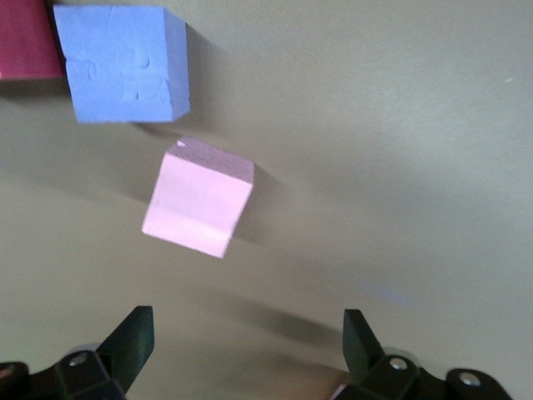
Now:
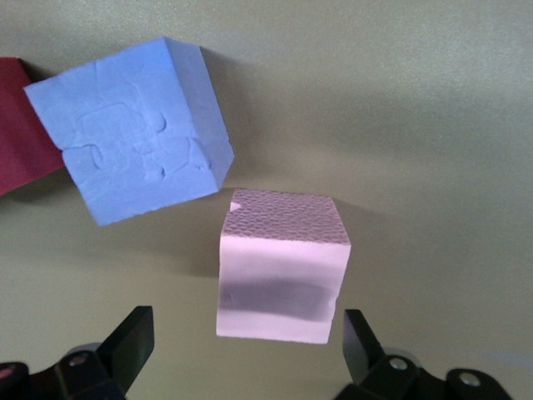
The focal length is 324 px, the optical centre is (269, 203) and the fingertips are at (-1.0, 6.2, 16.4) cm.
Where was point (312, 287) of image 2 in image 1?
[219, 208]
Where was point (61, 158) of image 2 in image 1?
[64, 65]
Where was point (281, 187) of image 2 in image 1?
[219, 144]
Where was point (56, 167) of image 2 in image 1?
[47, 74]
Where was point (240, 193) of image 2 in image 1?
[186, 139]
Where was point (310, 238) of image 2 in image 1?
[227, 173]
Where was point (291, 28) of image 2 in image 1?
[253, 32]
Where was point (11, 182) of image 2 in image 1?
[14, 71]
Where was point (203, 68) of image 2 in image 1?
[184, 38]
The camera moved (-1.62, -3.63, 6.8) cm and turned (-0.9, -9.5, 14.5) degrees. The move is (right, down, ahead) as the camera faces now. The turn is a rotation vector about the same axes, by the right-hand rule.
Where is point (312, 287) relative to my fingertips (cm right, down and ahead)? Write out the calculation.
Match in image 1: (219, 208)
Lens distortion: small
Without the rotation = (219, 208) rotated by (0.9, 9.5, -14.5) degrees = (275, 208)
Disparity in y = 208 - 287 = -79 px
Pixels from centre = 208 - 203 = 5 px
Depth = (focal length * move down - pixels from centre * move ahead) / disparity = (324 * (-3.63) - 5 * 6.8) / (-79) = (-1176.12 - 34) / (-79) = -1210.12 / (-79) = 15.3 cm
Right of the camera = (x - centre x) * depth / focal length = (312 - 269) * 15.3 / 324 = 2.0 cm
Down from the camera = (y - centre y) * depth / focal length = (287 - 203) * 15.3 / 324 = 4.0 cm
From the fingertips = (right, down, depth) - fingertips = (2.0, 4.0, 15.3) - (-1.0, 6.2, 16.4) = (3.0, -2.2, -1.1) cm
Between the fingers? no
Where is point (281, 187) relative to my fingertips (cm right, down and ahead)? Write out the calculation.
Match in image 1: (219, 144)
Lens distortion: small
Without the rotation = (219, 144) rotated by (0.9, 9.5, -14.5) degrees = (259, 147)
Disparity in y = 147 - 187 = -40 px
Pixels from centre = 147 - 203 = -56 px
Depth = (focal length * move down - pixels from centre * move ahead) / disparity = (324 * (-3.63) - (-56) * 6.8) / (-40) = (-1176.12 - (-380.8)) / (-40) = -795.32 / (-40) = 19.9 cm
Right of the camera = (x - centre x) * depth / focal length = (281 - 269) * 19.9 / 324 = 0.7 cm
Down from the camera = (y - centre y) * depth / focal length = (187 - 203) * 19.9 / 324 = -1.0 cm
From the fingertips = (right, down, depth) - fingertips = (0.7, -1.0, 19.9) - (-1.0, 6.2, 16.4) = (1.7, -7.2, 3.5) cm
Between the fingers? no
